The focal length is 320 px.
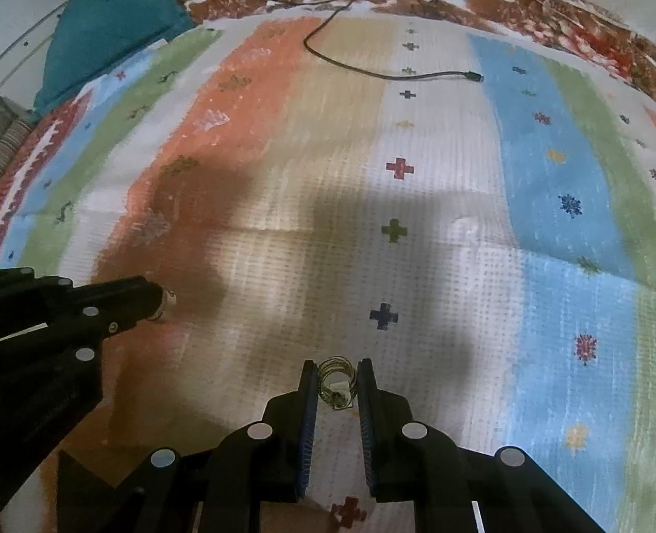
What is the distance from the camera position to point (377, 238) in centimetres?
20.0

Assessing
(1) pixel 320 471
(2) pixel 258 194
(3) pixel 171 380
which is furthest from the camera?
(2) pixel 258 194

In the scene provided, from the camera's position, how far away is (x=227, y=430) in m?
0.157

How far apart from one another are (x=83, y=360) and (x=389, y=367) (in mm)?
146

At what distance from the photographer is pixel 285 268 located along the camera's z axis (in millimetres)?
199

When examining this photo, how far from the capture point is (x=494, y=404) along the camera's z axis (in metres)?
0.145

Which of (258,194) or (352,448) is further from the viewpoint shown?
(258,194)

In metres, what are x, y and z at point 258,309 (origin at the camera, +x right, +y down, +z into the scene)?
(-0.043, 0.026, 0.190)

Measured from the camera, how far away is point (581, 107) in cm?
26.2

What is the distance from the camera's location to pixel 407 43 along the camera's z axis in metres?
0.324

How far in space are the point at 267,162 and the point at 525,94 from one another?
29.2cm

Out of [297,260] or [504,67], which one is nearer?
[297,260]

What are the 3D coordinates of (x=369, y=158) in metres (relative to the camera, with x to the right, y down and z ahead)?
(0.031, -0.083, 0.231)

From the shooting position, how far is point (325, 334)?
17.8 centimetres

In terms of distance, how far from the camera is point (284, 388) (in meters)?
0.167

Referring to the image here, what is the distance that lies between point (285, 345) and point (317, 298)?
3.4 cm

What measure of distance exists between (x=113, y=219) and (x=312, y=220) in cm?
18.5
